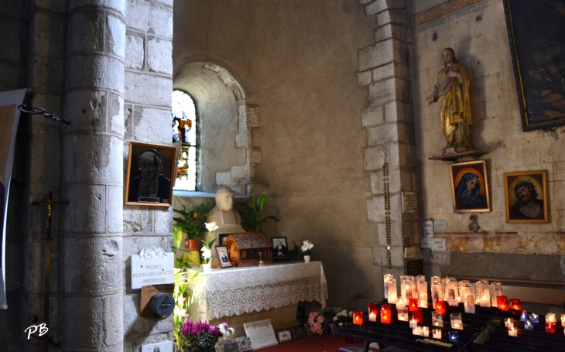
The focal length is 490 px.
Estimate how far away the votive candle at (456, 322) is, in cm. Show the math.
Edges: (456, 312), (456, 329)
Real size ≈ 11.0 cm
Size in the image = 329 - 312 = 17 px
Distance from the camera = focal length · real size / size in the image = 490 · 11.0 / 17 = 317.1 cm
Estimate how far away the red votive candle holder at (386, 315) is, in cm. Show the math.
Edges: (385, 304), (385, 324)
Real size ≈ 14.8 cm
Size in the image = 324 - 304 = 20 px
Distance from the camera = focal length · real size / size in the image = 490 · 14.8 / 20 = 362.6 cm
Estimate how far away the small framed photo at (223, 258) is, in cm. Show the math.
Edges: (220, 246), (226, 267)
Real size ≈ 23.9 cm
Size in the image = √((226 - 220)² + (267 - 246)²) = 22 px
Distance from the camera = focal length · real size / size in the image = 490 · 23.9 / 22 = 532.3 cm
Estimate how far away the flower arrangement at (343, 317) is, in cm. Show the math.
Edges: (333, 318), (352, 318)
Real size ≈ 21.6 cm
Size in the image = 352 - 333 = 19 px
Distance from the camera = focal length · real size / size in the image = 490 · 21.6 / 19 = 557.1 cm
